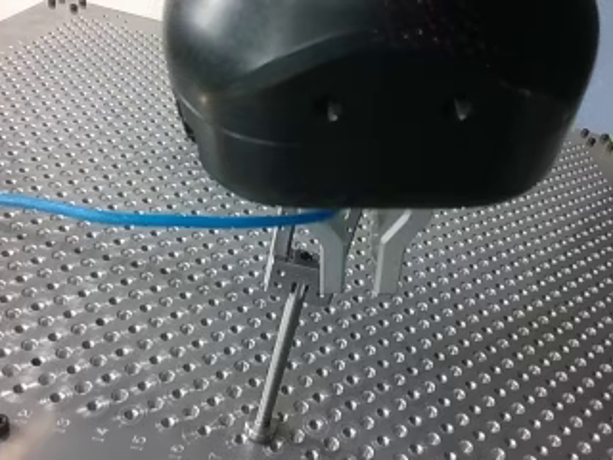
Q: How far does the slim metal post at (280, 367) sit from the small clip at (294, 278)?
A: 6 cm.
Q: From where this photo was taken, how far away is the spot at pixel (18, 58)?
A: 64 cm.
Q: Give me the range from the camera to the small clip at (294, 278).
A: 25 cm.
Q: Find the distance between the slim metal post at (280, 367) and the camera.
A: 29 cm.
Q: what depth is the spot at pixel (35, 163) at
A: 49 cm.
Q: The spot at pixel (79, 288) or the spot at pixel (579, 292), which one's closer?
A: The spot at pixel (79, 288).
Q: Going by depth from the camera, is the spot at pixel (6, 296) the nearer one relative to the spot at pixel (543, 324)? (Y/N)
A: Y.
Q: What depth does the camera see the spot at pixel (474, 322) at?
A: 44 cm.
